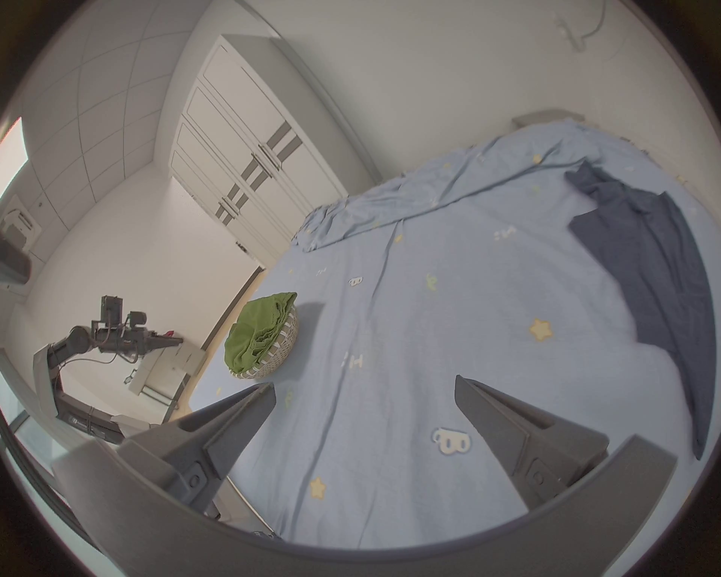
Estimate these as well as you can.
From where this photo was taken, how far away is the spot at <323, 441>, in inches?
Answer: 11.3 in
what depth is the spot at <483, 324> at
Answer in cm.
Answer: 27.8 cm
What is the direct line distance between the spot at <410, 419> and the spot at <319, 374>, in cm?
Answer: 22.3 cm
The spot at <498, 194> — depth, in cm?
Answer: 45.7 cm
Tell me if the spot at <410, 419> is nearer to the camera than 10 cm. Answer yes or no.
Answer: No
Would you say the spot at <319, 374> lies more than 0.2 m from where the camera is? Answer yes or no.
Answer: Yes
